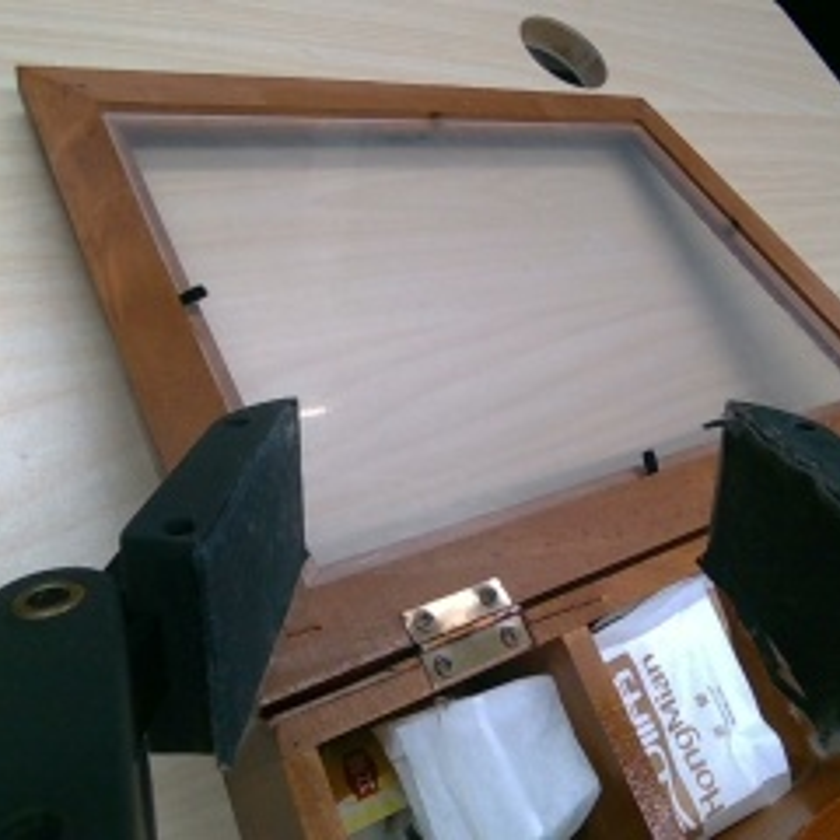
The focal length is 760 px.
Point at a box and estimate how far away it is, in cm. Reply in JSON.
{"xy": [467, 264], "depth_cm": 27.1}
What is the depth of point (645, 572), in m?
0.17
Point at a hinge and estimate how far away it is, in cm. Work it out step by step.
Pixel: (467, 628)
Edges: (452, 595), (484, 669)
Size in pixels = √((484 − 452)² + (669 − 595)²) = 81 px
Actual size ≈ 1.5 cm
Distance = focal length × actual size / size in pixels = 760 × 1.5 / 81 = 14.1 cm
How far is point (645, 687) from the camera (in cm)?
17.5
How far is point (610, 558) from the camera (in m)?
0.17
